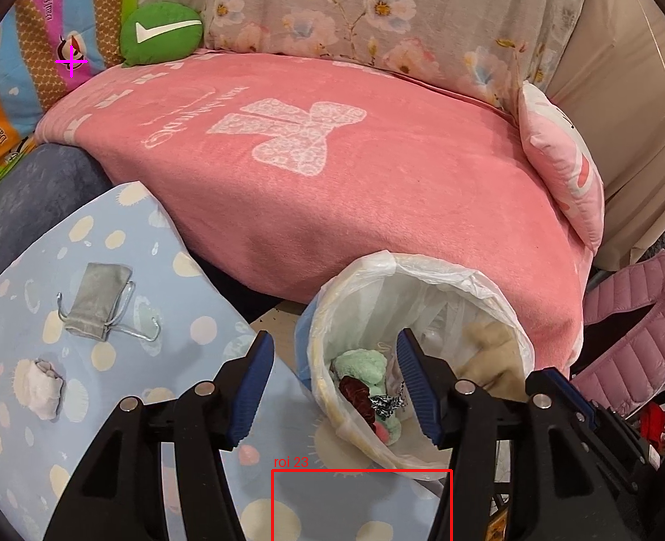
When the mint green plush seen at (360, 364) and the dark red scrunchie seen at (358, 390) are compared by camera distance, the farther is the mint green plush.
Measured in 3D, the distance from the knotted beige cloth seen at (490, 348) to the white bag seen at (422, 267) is 14.8 centimeters.
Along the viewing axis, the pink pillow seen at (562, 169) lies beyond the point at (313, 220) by 6.5 centimeters.
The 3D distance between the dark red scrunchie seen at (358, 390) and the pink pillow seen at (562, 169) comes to 59.2 centimeters.
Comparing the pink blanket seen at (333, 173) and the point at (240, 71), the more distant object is the point at (240, 71).
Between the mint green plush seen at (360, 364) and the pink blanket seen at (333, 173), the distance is 27.4 centimeters.
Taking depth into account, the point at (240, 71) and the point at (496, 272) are 77.8 centimeters apart.
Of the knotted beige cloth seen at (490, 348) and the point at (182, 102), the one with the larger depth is the point at (182, 102).
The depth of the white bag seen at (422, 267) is 31.3 centimeters.
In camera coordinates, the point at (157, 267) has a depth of 28.0 centimeters.
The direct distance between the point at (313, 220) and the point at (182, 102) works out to 43.3 centimeters.
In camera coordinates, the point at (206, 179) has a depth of 34.6 centimeters.
